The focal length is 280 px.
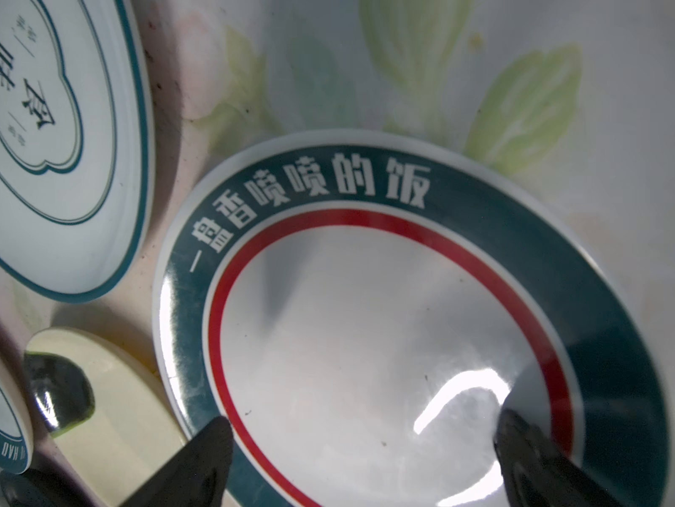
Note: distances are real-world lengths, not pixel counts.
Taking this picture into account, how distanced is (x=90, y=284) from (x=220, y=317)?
75 millimetres

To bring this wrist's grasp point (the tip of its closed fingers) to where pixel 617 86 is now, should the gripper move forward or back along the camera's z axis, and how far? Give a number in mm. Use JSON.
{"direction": "back", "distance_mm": 28}

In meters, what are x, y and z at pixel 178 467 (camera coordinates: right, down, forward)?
(-0.038, 0.048, 0.070)

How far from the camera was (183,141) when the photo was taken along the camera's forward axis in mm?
123

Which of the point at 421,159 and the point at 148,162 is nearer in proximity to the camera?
the point at 421,159

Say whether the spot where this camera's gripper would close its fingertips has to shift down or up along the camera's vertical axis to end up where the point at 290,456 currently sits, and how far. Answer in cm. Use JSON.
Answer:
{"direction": "down", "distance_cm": 4.4}

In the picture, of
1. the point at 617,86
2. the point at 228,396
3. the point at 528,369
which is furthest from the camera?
the point at 228,396

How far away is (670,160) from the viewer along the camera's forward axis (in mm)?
63

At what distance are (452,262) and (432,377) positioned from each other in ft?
0.143

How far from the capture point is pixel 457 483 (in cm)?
11.1

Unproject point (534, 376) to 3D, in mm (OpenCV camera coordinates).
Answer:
(66, 38, 88)

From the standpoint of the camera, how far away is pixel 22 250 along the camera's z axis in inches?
7.21

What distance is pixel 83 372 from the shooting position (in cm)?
19.1

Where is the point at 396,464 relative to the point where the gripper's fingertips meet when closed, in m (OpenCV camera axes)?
(0.020, 0.034, 0.029)

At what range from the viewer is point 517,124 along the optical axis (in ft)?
0.244

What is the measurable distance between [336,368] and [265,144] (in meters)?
0.088

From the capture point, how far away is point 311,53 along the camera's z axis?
9.2 centimetres

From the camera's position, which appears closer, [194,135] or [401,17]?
[401,17]

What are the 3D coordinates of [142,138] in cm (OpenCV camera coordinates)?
(-7.5, -4.1, 11.8)

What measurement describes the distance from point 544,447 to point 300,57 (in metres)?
0.130

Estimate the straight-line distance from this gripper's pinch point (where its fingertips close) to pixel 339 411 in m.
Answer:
0.037

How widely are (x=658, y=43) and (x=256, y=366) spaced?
16.6 cm

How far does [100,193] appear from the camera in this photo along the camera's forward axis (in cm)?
15.0

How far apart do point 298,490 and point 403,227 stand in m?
0.141

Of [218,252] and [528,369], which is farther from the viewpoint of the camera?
[218,252]

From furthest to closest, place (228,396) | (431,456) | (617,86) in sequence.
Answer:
(228,396)
(431,456)
(617,86)

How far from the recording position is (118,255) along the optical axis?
0.141 meters
